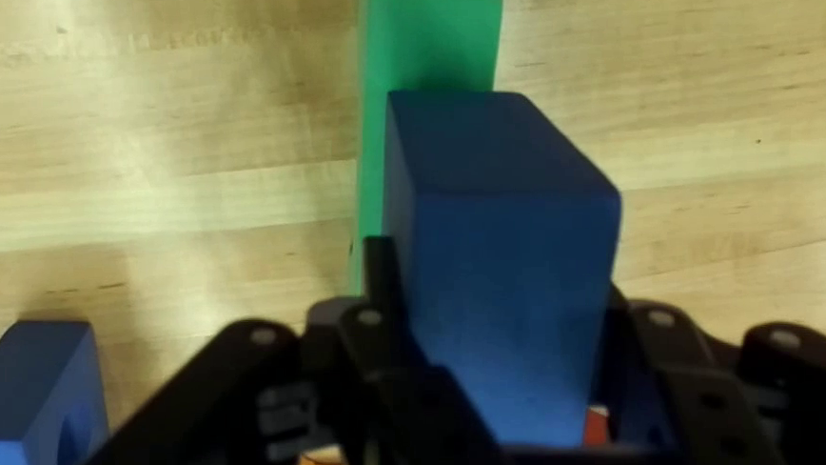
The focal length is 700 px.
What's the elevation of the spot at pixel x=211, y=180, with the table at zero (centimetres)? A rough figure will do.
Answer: 0
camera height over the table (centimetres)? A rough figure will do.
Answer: 27
